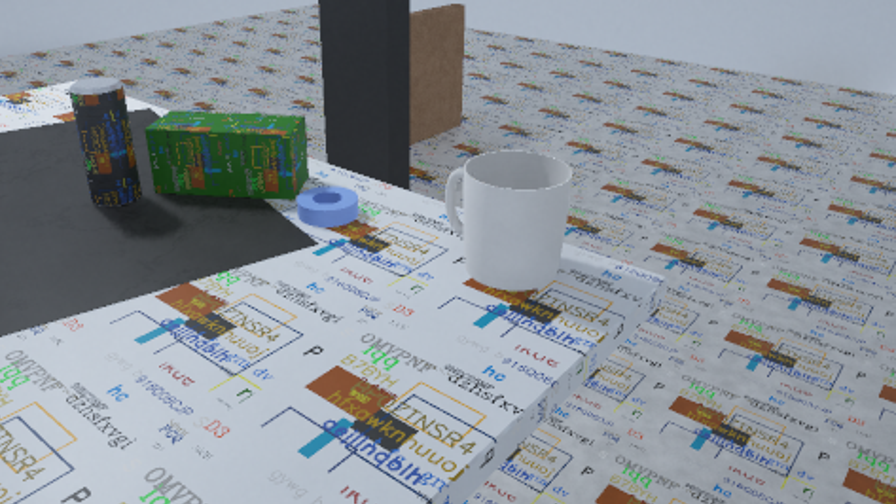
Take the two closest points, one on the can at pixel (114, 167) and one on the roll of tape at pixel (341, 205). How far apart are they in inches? 7.3 inches
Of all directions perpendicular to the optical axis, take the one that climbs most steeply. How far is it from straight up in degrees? 28 deg
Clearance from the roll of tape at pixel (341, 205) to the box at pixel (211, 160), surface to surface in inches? 0.9 inches
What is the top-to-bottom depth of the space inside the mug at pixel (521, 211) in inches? 3.8 inches
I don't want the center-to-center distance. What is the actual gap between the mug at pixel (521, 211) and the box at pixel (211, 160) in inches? 7.8 inches
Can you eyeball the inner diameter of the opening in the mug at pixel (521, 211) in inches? 3.6 inches
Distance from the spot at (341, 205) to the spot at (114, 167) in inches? 9.8 inches
